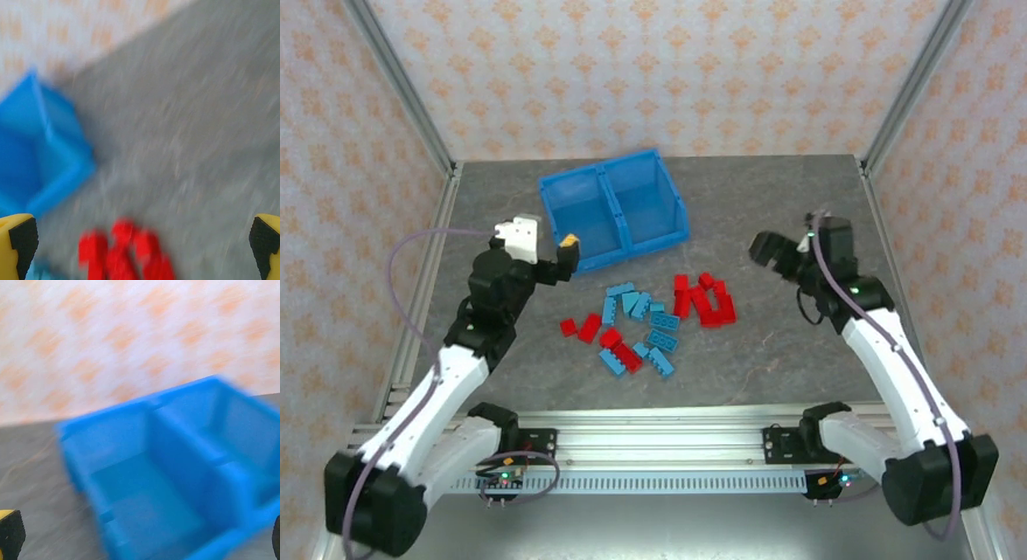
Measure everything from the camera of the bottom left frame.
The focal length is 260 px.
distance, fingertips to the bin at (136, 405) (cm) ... 31.9
